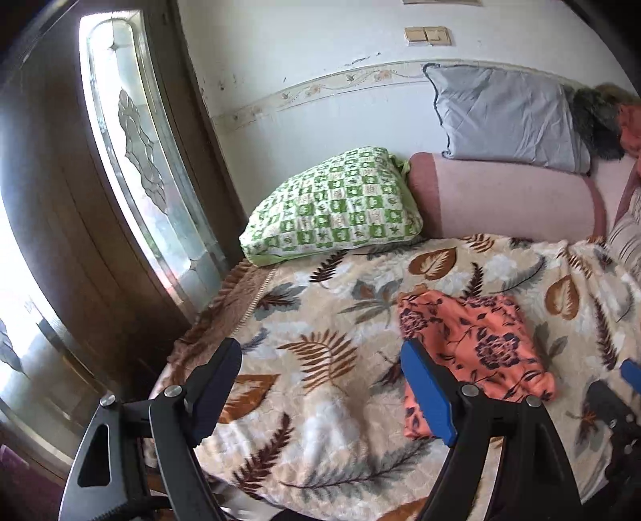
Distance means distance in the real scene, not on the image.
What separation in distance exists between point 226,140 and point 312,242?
2.845 feet

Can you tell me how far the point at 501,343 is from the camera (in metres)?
0.302

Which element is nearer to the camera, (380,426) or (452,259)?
(380,426)

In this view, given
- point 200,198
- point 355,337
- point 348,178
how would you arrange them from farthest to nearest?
point 200,198 > point 348,178 > point 355,337

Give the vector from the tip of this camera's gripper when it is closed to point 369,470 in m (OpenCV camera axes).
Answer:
(0.068, 0.227, 0.117)

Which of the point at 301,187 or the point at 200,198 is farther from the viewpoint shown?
the point at 200,198

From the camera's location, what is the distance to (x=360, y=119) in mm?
841

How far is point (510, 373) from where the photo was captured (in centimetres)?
25.2

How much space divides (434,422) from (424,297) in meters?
0.389

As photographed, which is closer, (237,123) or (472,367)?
(472,367)

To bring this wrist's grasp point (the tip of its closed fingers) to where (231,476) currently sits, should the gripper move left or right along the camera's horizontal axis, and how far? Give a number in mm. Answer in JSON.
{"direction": "left", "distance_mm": 144}

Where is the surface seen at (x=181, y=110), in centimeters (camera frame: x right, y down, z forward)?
(-63.5, -75.9, 80.8)

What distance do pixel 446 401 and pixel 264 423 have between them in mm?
368

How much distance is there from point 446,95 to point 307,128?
0.605m

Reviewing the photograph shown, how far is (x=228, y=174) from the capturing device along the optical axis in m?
1.134

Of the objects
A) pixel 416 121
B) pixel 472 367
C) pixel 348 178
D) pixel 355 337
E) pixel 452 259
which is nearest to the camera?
pixel 472 367

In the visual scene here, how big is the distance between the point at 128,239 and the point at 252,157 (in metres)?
0.714

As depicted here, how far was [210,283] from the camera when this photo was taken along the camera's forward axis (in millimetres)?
1085

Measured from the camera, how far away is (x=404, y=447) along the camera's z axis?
0.873 feet

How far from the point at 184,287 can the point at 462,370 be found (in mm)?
1033

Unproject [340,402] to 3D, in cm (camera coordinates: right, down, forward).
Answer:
(3.1, 18.7, 32.6)

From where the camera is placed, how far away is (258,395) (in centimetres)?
38.9

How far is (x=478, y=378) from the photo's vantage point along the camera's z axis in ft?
0.870

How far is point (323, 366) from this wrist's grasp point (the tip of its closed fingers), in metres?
0.303

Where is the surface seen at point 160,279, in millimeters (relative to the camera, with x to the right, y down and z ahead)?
(-636, 18, 837)

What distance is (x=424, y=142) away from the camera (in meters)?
0.799

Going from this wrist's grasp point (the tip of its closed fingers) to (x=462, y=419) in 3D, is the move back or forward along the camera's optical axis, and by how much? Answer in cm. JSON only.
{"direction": "back", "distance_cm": 7.0}
